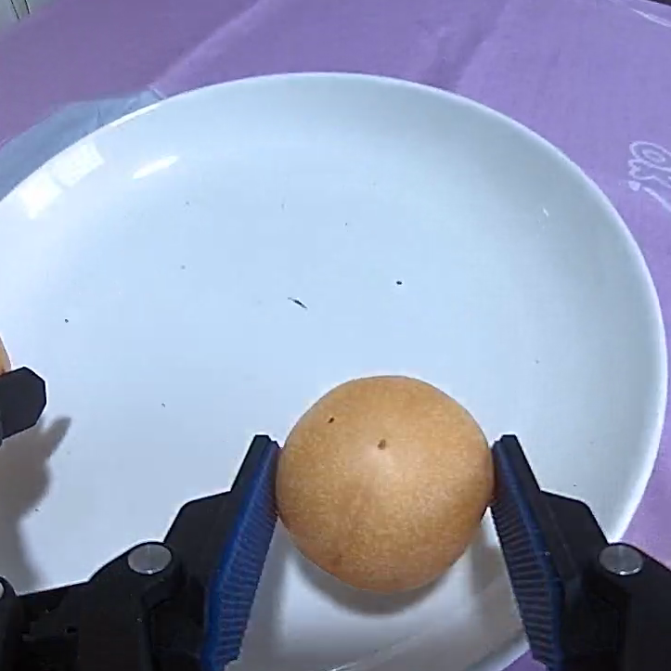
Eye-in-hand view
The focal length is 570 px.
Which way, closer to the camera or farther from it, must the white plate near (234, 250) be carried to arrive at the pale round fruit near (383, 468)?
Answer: closer
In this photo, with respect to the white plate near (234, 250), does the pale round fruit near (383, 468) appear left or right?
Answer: right
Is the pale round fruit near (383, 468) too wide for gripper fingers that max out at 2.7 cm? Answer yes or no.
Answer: Yes.
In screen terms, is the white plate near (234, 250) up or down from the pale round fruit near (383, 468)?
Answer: up
